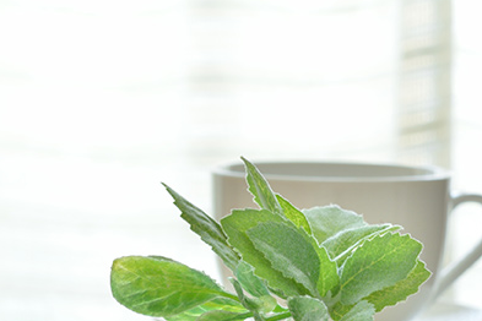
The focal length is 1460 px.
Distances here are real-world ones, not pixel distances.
**Question:** From pixel column 261, row 256, how far is pixel column 434, row 233?
**Answer:** approximately 7.3 inches

**Question:** Is it the case that the cup rim at column 340, row 169 lies farther from the camera than pixel column 358, row 310? True or false?
**Answer:** true

**Question:** How far does the camera sit from the white teacup at column 377, row 206?
**Answer:** approximately 22.8 inches

**Question:** Has pixel column 434, row 233 got more than 60 inches of space between it and the camera? True or false?
**Answer:** false

**Question:** Length of the straight line joining the cup rim at column 340, row 169 and the white teacup at column 377, row 206?
**Answer:** approximately 2.8 inches

**Question:** Give the depth of pixel column 249, row 248 relative to the camera.
**Answer:** approximately 17.0 inches

**Question:** Is pixel column 261, row 256 more distant from the camera than 7.8 inches? True or false?
**Answer:** true

